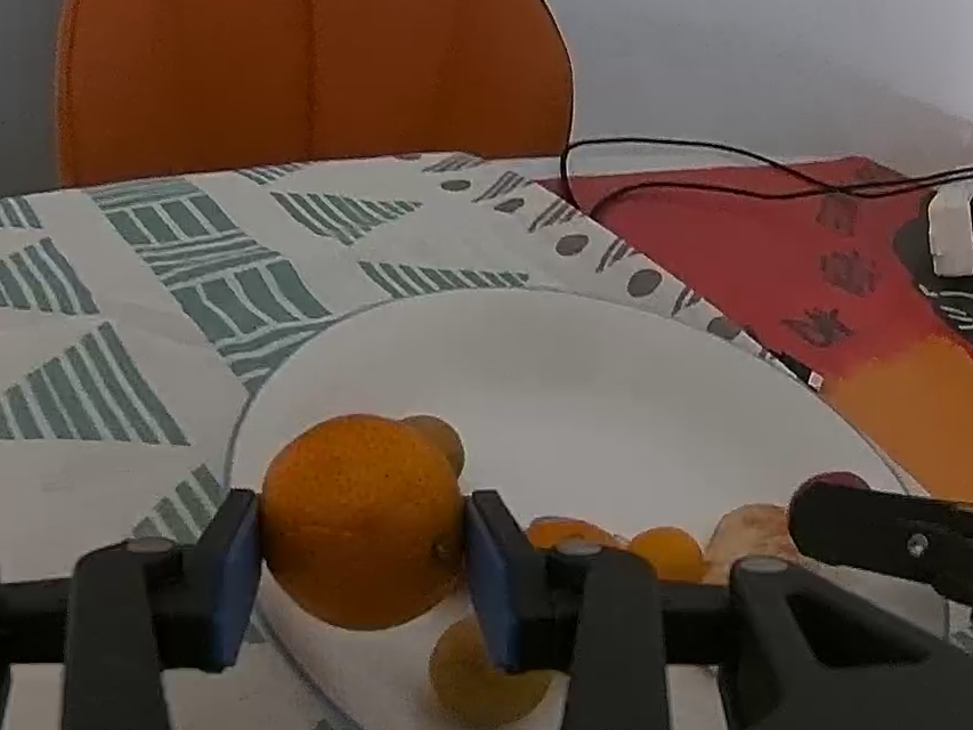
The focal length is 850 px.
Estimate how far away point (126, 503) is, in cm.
23.6
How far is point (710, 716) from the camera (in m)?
0.186
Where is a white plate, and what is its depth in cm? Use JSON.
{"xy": [626, 420], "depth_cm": 28.2}
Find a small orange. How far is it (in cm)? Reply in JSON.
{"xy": [361, 502], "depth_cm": 13.4}
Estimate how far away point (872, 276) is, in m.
0.474
